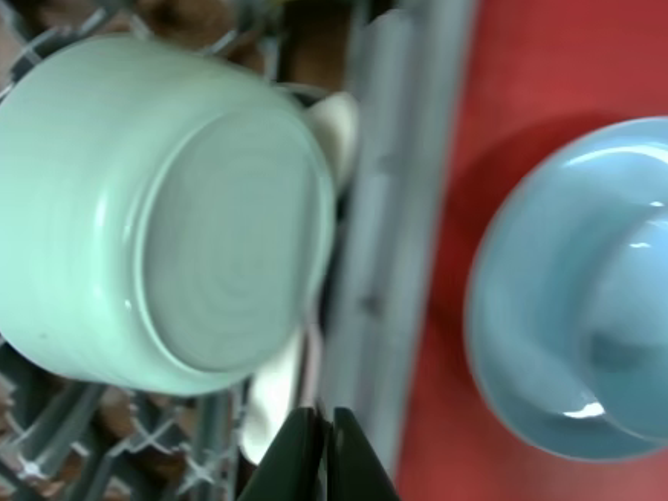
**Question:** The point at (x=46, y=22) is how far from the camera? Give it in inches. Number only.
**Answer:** 8.2

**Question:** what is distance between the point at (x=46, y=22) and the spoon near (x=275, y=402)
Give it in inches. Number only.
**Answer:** 7.3

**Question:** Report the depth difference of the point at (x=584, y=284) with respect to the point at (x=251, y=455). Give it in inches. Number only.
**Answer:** 2.1

